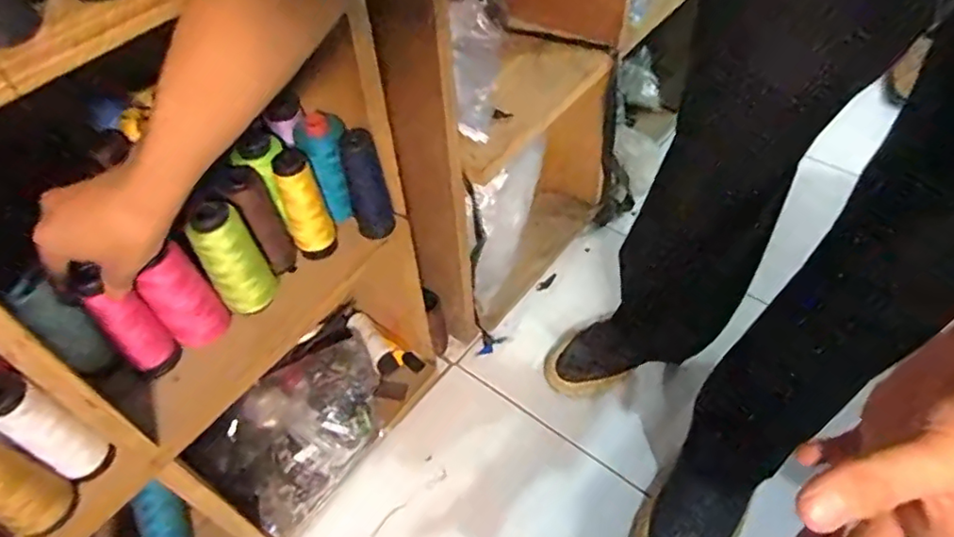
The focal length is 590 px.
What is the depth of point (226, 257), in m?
0.514
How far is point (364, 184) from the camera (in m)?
0.569
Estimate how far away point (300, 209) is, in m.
0.557
